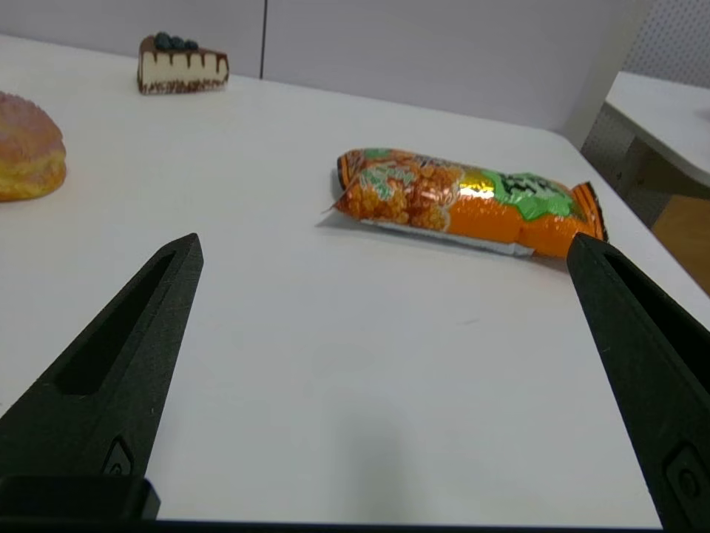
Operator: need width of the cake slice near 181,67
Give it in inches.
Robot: It's about 2.1 inches across.
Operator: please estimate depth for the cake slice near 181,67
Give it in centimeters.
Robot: 50.6 centimeters, roughly.
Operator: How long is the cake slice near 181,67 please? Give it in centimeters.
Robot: around 9.2 centimeters
